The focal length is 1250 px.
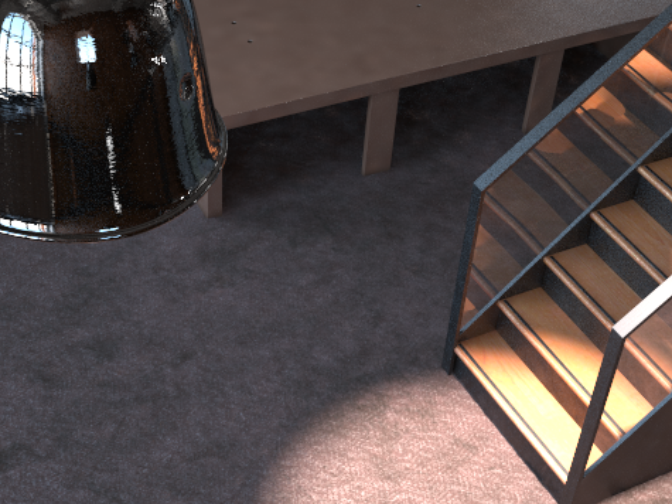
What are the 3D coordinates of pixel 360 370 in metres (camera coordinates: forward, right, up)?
(6.94, 0.13, -0.66)

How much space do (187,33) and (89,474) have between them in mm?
4859

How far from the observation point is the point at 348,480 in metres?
6.33

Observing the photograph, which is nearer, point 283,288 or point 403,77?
point 283,288

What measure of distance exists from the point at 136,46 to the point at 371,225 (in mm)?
6322

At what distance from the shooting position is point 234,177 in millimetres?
8218

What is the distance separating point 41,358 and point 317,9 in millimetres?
3104

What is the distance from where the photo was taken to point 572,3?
878cm

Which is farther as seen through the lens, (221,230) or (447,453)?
(221,230)

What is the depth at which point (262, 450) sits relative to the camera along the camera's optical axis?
644cm

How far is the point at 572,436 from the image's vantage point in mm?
6378

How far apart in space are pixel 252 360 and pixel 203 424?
21.4 inches

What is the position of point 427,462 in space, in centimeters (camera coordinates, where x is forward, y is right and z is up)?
(646, 48, -109)

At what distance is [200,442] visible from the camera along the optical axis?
255 inches

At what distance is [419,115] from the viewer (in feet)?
29.2

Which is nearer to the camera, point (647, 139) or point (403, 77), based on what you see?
point (647, 139)

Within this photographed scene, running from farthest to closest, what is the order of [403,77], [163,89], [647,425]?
1. [403,77]
2. [647,425]
3. [163,89]

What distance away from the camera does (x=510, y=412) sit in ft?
21.3

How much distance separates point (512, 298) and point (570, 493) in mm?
1203

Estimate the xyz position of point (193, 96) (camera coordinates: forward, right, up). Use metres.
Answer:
(1.75, -0.20, 0.21)

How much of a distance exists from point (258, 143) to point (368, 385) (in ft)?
7.64

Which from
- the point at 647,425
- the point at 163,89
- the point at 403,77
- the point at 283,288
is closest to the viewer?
the point at 163,89

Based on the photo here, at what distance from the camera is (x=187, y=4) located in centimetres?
173
